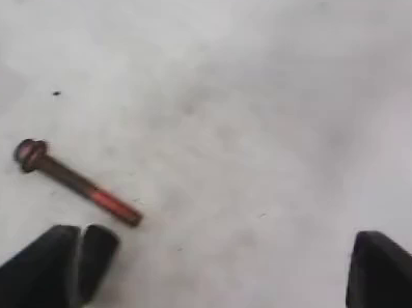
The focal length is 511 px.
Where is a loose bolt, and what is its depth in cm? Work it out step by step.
Location: (77, 183)
Opposite edges: (16, 147), (139, 210)
Apparent size = √((139 - 16)² + (210 - 147)²) = 138 px
Physical size ≈ 7.3 cm
Distance = focal length × physical size / apparent size = 511 × 7.3 / 138 = 27.0 cm
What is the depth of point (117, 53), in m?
0.341
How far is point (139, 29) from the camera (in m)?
0.359
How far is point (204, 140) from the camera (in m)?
0.304
